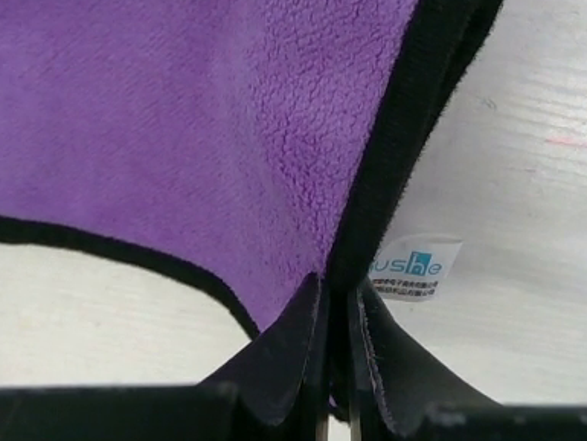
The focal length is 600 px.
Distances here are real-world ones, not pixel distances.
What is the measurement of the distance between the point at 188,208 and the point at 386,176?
3.74 inches

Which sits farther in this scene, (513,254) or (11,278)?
(11,278)

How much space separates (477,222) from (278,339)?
0.122 metres

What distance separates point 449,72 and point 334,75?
0.026 meters

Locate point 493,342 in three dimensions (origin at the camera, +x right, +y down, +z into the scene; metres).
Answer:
(0.076, 0.046, 0.222)

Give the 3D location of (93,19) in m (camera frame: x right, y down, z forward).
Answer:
(-0.060, -0.061, 0.185)

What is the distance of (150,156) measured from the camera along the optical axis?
0.669ft

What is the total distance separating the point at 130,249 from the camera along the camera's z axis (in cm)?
23.0

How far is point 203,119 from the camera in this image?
0.610 ft

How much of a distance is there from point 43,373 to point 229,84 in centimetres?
18.5

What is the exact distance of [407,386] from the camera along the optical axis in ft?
0.260

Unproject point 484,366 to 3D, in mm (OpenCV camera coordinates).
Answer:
(74, 57, 228)

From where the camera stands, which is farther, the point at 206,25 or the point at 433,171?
the point at 433,171

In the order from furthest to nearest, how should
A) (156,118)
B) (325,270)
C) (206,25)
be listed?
(156,118) → (206,25) → (325,270)

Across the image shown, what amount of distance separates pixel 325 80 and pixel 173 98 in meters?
0.067

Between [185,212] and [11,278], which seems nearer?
[185,212]

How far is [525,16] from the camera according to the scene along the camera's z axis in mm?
170

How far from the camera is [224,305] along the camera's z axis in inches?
9.11

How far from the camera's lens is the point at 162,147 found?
0.200 metres

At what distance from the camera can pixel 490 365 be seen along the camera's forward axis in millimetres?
227

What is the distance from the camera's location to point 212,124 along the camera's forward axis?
7.27 inches

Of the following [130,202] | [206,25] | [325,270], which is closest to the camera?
[325,270]

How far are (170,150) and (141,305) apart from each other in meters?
0.081
